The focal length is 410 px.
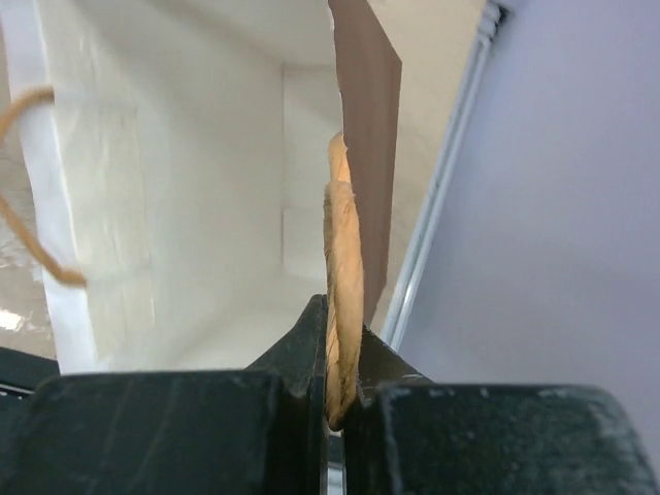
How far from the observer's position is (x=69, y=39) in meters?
0.157

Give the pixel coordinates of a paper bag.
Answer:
(197, 206)

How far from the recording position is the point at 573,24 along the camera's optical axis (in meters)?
0.509

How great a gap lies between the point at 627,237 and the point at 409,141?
1.016 feet

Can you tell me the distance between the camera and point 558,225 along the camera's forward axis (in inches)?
16.34

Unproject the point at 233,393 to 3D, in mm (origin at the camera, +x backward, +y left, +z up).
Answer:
(-33, 9, -11)

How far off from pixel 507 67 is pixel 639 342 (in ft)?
1.538

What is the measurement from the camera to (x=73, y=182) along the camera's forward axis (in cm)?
16.0

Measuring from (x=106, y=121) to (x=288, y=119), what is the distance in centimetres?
17.3

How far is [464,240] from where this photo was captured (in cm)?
55.0

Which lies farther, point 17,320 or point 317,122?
point 17,320

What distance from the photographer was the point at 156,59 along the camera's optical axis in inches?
7.72

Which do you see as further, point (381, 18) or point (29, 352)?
point (381, 18)

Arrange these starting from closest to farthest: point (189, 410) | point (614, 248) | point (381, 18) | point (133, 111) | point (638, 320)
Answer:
point (189, 410)
point (133, 111)
point (638, 320)
point (614, 248)
point (381, 18)

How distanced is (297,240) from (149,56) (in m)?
0.177

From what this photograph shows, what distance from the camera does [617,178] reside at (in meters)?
0.371

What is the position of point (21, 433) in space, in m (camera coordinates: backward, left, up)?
(-0.031, 0.025, -0.014)

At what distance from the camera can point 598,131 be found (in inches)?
16.20
